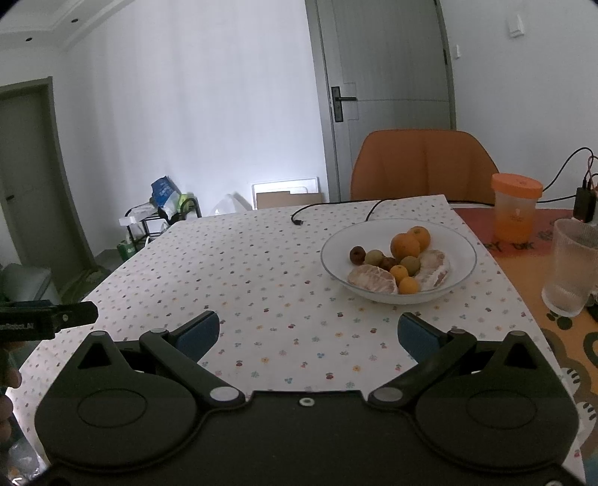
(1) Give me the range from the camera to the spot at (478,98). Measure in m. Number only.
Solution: 1.116
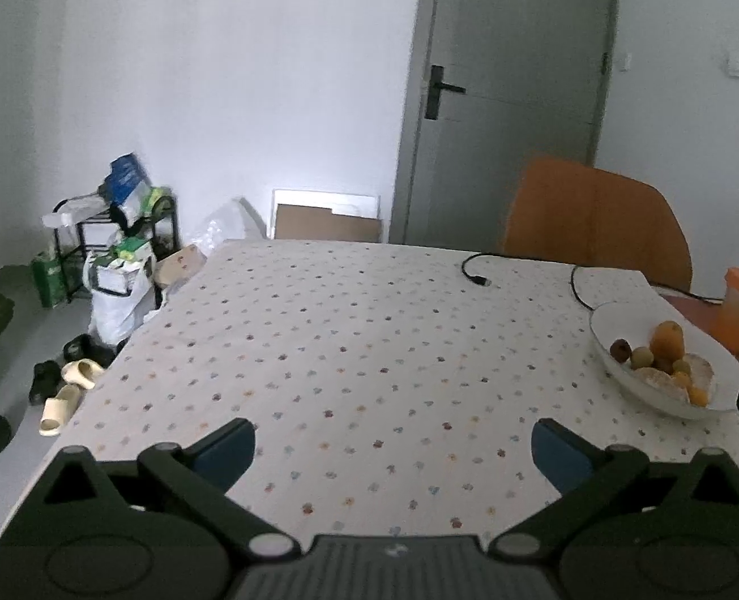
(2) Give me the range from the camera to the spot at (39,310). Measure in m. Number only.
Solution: 1.641
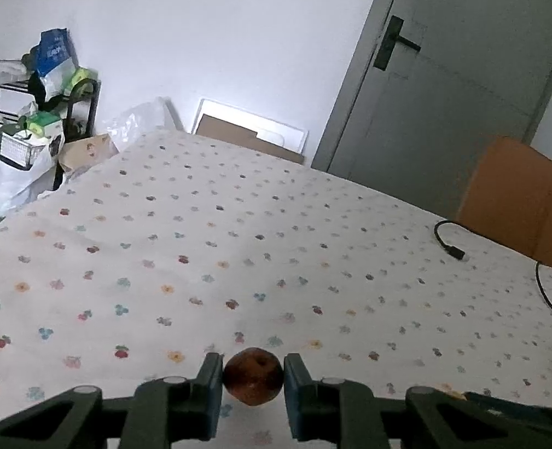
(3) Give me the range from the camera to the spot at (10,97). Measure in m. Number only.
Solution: 1.599
